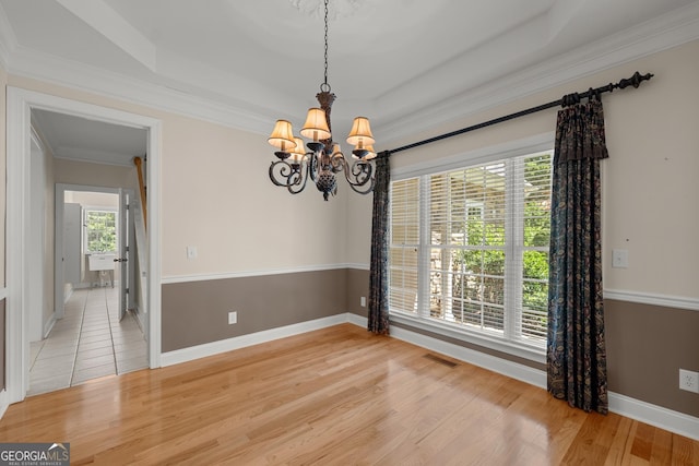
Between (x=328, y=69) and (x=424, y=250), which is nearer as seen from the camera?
(x=328, y=69)

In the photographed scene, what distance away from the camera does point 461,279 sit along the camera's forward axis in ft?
10.8

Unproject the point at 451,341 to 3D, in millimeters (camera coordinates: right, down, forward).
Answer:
(1101, 1166, 3350)

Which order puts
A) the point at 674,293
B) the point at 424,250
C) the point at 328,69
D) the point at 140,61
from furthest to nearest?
the point at 424,250
the point at 328,69
the point at 140,61
the point at 674,293

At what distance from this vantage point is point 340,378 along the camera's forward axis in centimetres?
285

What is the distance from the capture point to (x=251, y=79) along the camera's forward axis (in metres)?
3.32

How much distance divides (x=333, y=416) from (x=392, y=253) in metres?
2.22

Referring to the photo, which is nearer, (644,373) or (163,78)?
(644,373)

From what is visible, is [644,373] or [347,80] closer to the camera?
[644,373]

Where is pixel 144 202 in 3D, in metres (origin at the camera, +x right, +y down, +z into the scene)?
(-2.90, -0.43, 4.41)

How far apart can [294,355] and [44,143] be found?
4.27 m

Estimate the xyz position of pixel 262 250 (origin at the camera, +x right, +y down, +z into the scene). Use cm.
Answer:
(-106, 21, 381)

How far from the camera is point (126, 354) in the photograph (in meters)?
3.45

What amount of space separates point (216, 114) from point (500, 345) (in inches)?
148

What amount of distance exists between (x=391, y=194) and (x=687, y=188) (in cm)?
263

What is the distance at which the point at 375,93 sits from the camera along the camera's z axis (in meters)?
3.63

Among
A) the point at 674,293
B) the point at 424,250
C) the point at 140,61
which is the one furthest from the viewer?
the point at 424,250

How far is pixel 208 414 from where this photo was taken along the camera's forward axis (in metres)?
2.27

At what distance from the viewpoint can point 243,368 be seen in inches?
120

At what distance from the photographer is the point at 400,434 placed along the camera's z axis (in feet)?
6.68

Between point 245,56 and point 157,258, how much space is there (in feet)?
6.93

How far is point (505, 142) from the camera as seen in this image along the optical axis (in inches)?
114

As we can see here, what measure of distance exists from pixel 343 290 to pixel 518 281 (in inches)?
97.0
